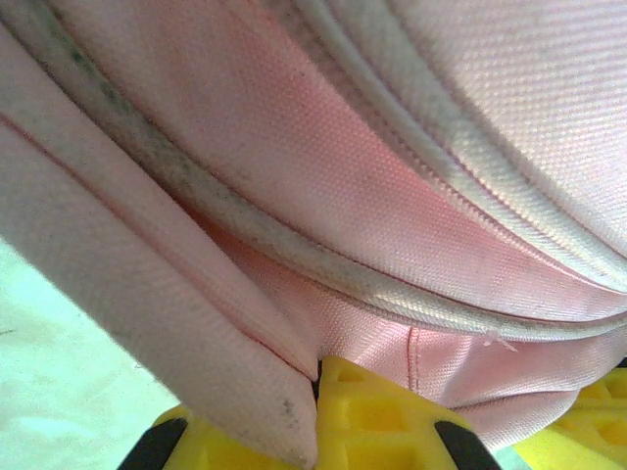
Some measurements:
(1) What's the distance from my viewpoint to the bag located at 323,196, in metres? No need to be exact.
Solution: 0.08
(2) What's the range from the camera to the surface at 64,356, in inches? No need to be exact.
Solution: 5
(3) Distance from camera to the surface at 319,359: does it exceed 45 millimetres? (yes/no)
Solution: yes
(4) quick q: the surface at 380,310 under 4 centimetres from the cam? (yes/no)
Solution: no
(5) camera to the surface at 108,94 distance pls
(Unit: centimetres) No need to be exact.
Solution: 7
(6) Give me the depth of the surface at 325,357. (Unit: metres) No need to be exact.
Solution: 0.09
